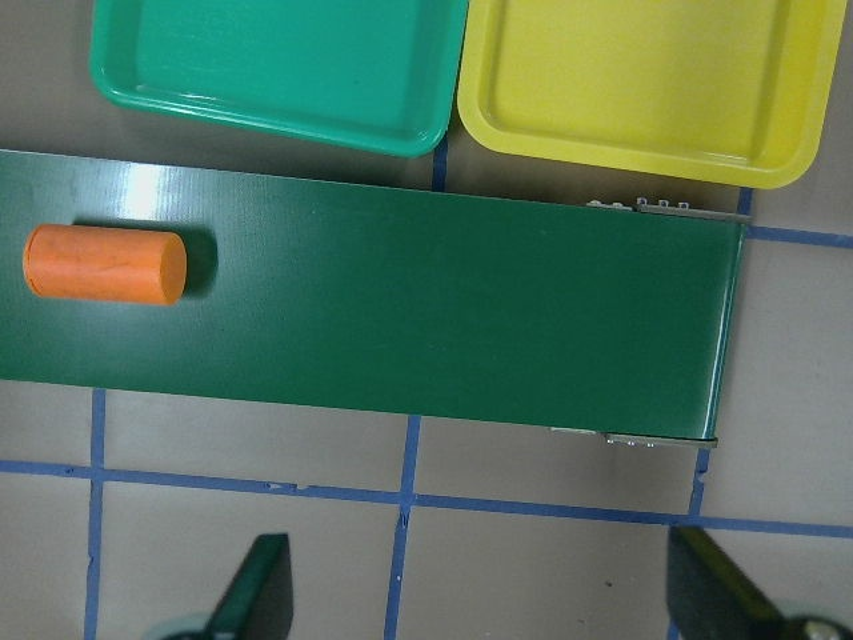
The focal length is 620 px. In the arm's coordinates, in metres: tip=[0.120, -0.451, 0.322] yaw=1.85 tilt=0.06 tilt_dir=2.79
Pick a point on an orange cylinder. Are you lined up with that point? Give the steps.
Orange cylinder: at (84, 263)
Going straight down, the gripper lands at: (435, 380)
Offset right in the picture ≈ -0.212 m
Offset up in the picture ≈ 0.083 m
Picture right, in the arm's axes = (cos(yaw), sin(yaw)) = (cos(1.85), sin(1.85)) = (-0.276, 0.961)
Picture up, in the arm's axes = (-sin(yaw), cos(yaw)) = (-0.961, -0.276)
Move = offset right × picture right + offset up × picture up = -0.212 × (-0.276, 0.961) + 0.083 × (-0.961, -0.276) = (-0.021, -0.227) m
Goal = tip + move = (0.120, -0.451) + (-0.021, -0.227) = (0.099, -0.678) m
Distance to move = √((-0.021)² + (-0.227)²) = 0.228 m
Lined up (within 0.02 m)? 0.228 ≥ 0.02, so no
